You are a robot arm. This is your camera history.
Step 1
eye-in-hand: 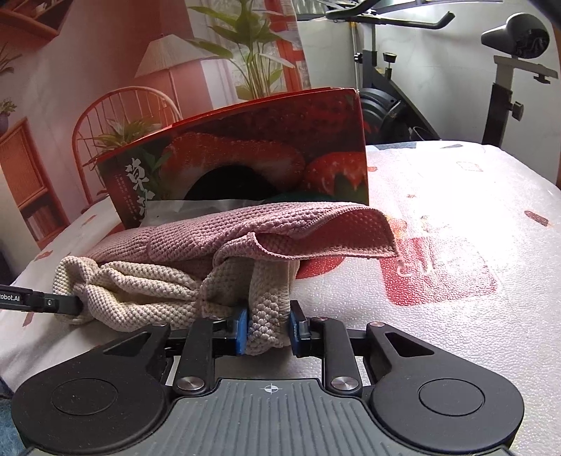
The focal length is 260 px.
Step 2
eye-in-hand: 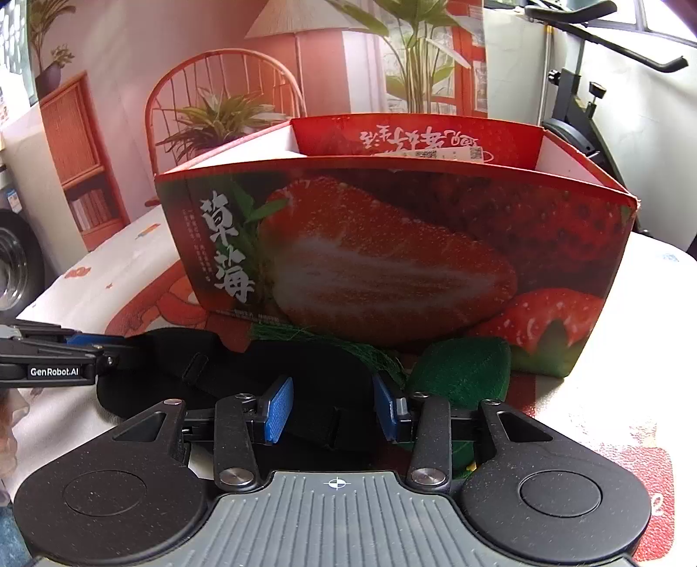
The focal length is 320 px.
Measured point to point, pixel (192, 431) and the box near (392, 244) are 13.0 cm apart.
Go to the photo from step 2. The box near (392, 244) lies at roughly 16.8 cm from the camera.
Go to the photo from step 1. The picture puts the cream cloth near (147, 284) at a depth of 16.8 cm.
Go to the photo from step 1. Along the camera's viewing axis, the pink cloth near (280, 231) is 13.7 cm out.
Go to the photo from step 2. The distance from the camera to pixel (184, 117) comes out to 64.9 cm.
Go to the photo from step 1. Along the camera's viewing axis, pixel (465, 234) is 19.5 cm out.
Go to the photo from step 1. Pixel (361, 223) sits 13.7 cm from the camera.
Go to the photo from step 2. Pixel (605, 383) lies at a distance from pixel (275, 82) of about 82.0 cm.
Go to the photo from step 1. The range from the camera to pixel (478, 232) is 19.2 cm.
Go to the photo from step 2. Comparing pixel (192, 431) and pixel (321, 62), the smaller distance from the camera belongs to pixel (192, 431).
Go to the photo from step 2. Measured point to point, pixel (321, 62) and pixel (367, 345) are 72.0 cm apart.
